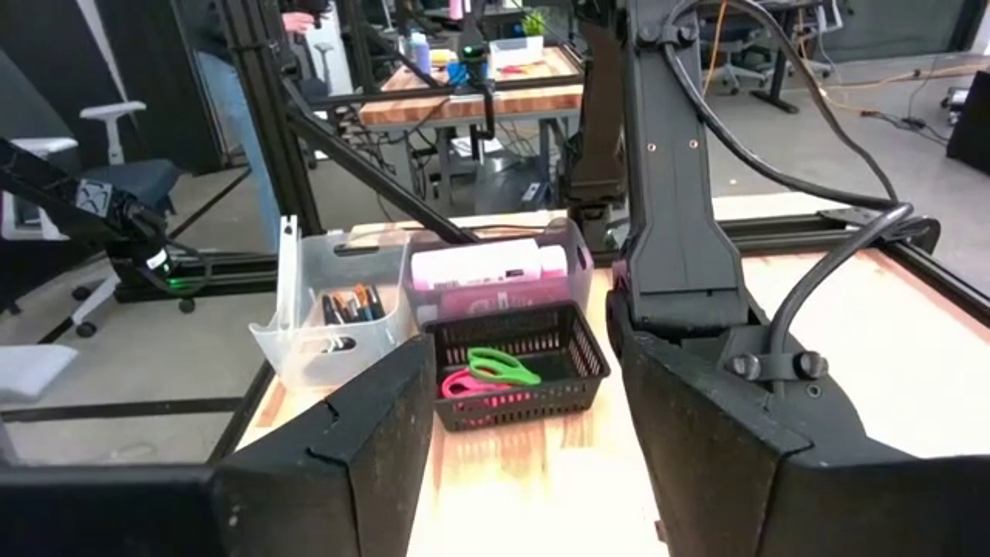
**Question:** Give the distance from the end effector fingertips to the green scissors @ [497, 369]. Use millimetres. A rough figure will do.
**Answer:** 375 millimeters

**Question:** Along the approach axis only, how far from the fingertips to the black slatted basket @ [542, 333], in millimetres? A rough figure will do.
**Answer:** 361 millimeters

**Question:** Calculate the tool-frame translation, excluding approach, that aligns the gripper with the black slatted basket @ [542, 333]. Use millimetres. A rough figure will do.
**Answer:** Right by 39 millimeters, then down by 179 millimeters

